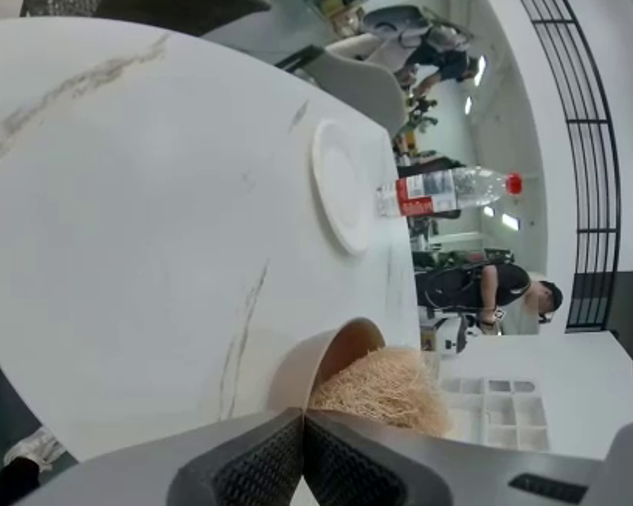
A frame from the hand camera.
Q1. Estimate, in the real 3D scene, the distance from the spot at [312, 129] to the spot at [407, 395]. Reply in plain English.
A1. It's about 9.4 inches.

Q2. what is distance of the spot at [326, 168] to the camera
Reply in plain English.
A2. The depth is 9.4 inches.

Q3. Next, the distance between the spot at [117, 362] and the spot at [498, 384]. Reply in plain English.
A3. roughly 124.3 inches

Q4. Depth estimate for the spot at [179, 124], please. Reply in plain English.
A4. I'd say 4.1 inches.

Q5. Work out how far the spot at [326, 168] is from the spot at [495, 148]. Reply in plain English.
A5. Best guess: 243.1 inches.

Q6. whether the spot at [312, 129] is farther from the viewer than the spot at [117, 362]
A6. Yes.

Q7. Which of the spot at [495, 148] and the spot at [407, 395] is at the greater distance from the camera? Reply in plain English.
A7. I think the spot at [495, 148].

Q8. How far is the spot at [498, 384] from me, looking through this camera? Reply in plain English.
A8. Somewhere near 78.3 inches.

